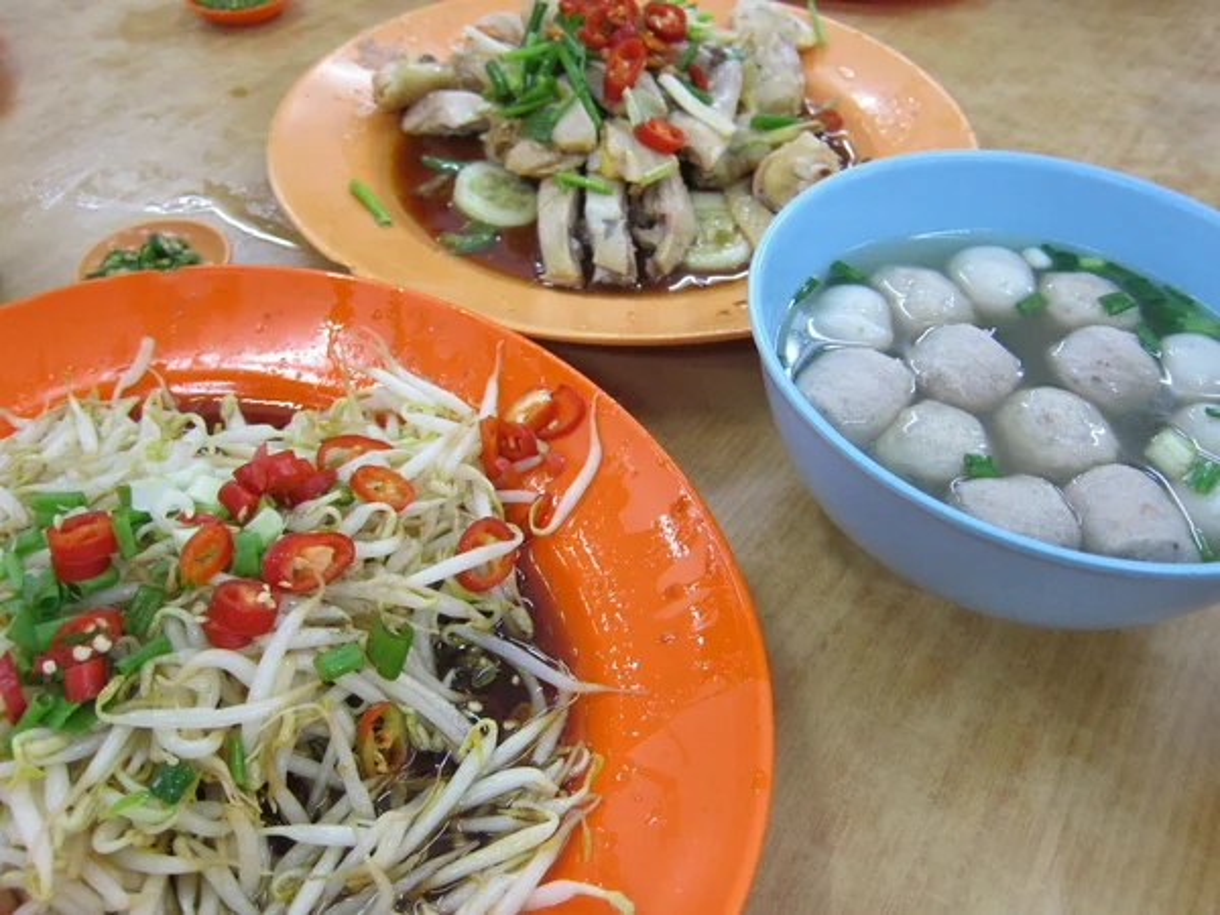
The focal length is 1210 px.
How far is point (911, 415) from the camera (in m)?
0.312
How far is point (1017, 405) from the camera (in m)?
0.317
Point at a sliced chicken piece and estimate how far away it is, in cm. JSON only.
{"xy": [560, 234], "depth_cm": 43.5}
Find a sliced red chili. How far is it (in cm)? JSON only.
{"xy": [308, 560], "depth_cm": 30.6}
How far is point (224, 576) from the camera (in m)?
0.304
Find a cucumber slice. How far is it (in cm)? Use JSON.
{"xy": [495, 196], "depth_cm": 47.3}
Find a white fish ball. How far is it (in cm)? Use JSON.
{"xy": [1054, 434], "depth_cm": 30.9}
